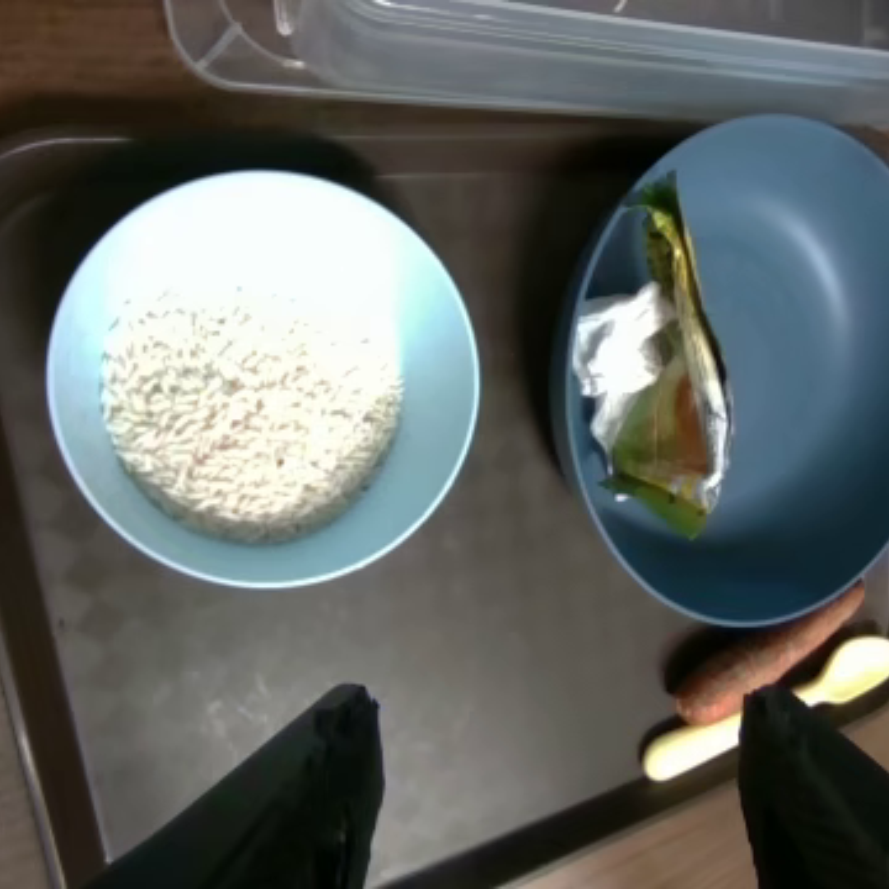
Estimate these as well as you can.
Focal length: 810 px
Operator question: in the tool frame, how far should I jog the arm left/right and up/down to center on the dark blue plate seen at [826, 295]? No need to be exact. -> Right 13 centimetres, then down 3 centimetres.
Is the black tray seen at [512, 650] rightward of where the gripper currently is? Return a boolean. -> False
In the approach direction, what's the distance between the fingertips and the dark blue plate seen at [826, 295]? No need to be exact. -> 30 centimetres.
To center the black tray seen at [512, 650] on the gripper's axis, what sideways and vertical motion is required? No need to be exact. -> Left 2 centimetres, then down 15 centimetres.
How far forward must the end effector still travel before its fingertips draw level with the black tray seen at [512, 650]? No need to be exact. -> 19 centimetres.
